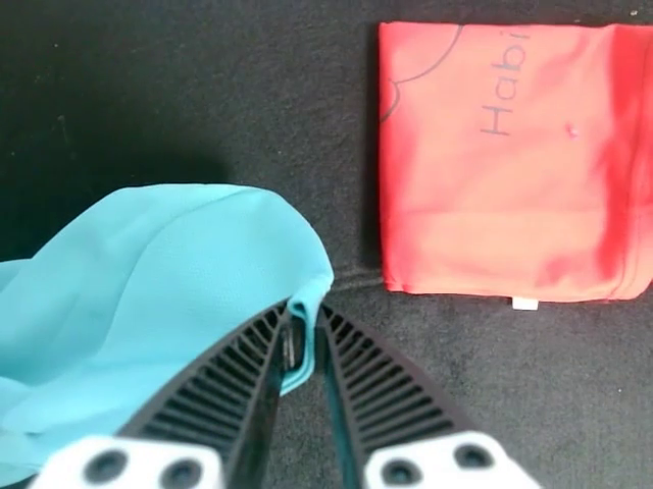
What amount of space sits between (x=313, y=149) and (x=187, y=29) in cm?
10.2

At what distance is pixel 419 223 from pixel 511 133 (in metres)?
0.074

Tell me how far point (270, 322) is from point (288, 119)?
0.557ft

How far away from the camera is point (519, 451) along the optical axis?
25.7 cm

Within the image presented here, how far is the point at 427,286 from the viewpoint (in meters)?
0.242

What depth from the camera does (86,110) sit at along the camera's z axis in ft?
0.879

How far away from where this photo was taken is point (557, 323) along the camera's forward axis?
0.263 metres

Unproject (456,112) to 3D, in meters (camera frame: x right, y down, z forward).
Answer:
(0.074, -0.069, 0.255)

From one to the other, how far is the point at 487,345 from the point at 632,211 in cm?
10.5

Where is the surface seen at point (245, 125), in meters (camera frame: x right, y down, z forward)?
(-0.044, -0.065, 0.267)

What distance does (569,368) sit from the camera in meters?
0.261

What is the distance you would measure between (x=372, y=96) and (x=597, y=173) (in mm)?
131

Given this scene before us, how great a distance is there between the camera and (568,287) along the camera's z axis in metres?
0.249

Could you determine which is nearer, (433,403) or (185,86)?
(433,403)

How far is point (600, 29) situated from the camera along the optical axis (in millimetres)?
267

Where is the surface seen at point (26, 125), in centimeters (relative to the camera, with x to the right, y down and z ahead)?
(-17.0, -6.4, 26.7)

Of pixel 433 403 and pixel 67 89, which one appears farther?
pixel 67 89

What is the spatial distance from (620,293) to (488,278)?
0.073 meters

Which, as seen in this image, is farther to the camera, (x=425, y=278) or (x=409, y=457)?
(x=425, y=278)

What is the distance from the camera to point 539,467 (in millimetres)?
257

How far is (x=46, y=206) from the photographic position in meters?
0.264
